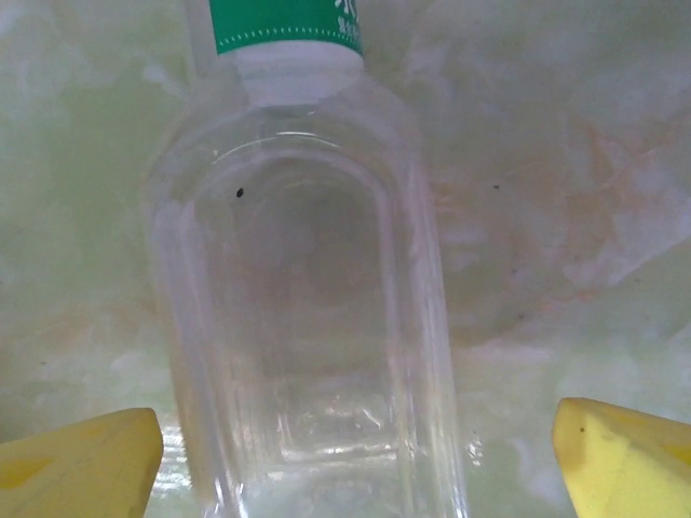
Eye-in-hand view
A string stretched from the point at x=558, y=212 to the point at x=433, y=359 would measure 6 centimetres.
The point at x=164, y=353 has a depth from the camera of 13 centimetres.
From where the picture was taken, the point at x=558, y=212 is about 13 centimetres away.
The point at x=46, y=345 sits 13 centimetres from the camera.
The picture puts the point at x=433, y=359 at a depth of 13 centimetres.
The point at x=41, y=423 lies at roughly 14 centimetres from the camera.
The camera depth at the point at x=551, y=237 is 13 centimetres.
